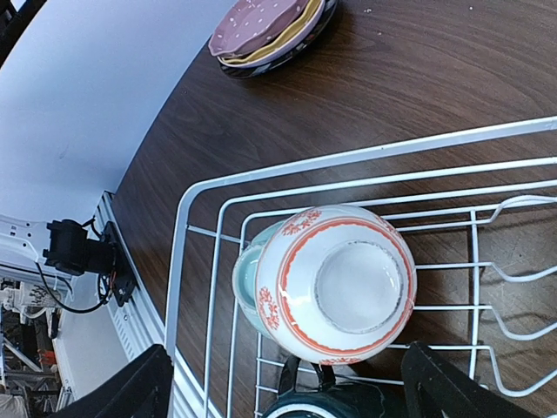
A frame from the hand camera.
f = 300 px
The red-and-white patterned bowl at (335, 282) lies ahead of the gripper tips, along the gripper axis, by 53 millimetres.
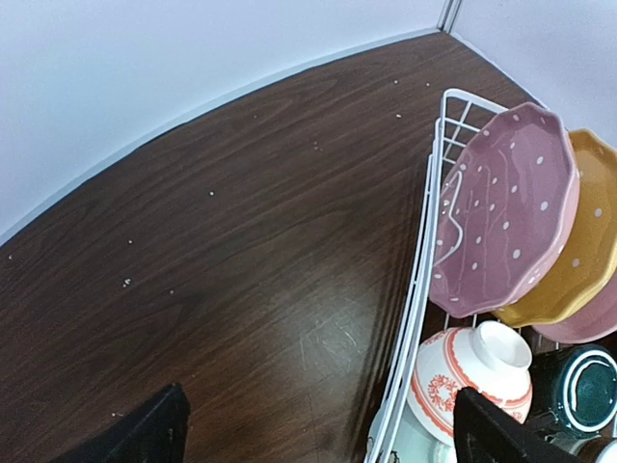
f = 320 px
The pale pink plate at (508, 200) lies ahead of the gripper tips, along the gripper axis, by 142 millimetres.
